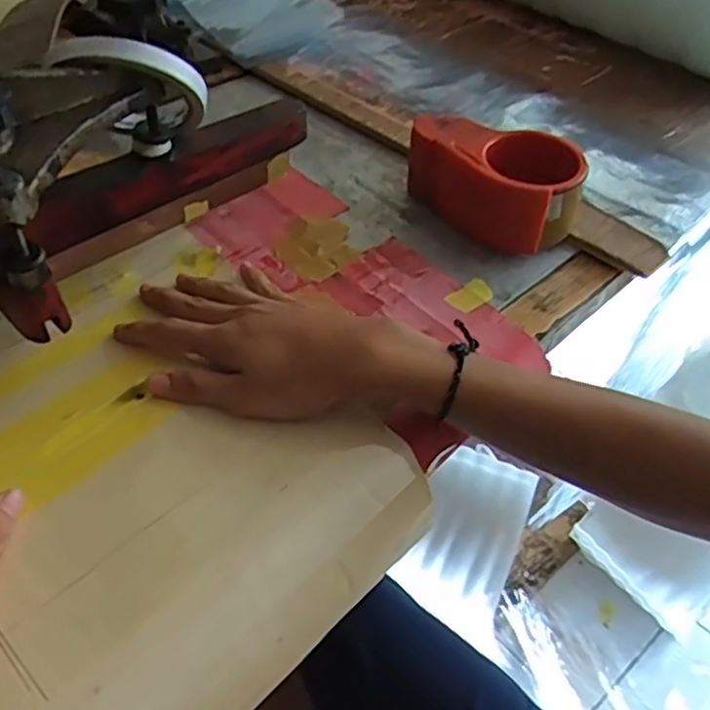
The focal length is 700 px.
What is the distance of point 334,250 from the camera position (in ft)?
1.724

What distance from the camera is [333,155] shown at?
0.616 meters

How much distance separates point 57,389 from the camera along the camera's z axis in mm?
425

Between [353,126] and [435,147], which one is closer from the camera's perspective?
[435,147]

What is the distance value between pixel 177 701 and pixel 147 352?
19.9cm

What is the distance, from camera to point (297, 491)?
376 millimetres

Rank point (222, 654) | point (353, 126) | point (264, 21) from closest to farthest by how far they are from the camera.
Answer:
point (222, 654)
point (353, 126)
point (264, 21)

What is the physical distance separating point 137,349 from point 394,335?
165 millimetres

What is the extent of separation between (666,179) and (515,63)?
0.235 meters

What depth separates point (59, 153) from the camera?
0.370 metres

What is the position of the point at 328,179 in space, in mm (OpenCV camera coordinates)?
(-23, -148, 593)

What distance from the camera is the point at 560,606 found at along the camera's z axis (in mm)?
1269

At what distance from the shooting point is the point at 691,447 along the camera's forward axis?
1.260ft

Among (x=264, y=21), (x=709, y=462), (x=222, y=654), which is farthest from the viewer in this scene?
(x=264, y=21)

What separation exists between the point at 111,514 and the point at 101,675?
0.281ft

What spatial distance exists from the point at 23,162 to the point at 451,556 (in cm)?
108.2

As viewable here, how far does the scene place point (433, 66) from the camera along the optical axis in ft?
2.450

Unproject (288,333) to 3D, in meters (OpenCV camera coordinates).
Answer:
(-0.038, -0.013, 0.400)

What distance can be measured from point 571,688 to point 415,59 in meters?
1.029

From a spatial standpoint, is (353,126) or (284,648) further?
(353,126)

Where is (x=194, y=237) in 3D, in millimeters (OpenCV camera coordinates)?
(-121, -89, 527)

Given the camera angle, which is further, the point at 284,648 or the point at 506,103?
the point at 506,103

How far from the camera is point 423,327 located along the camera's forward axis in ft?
1.552
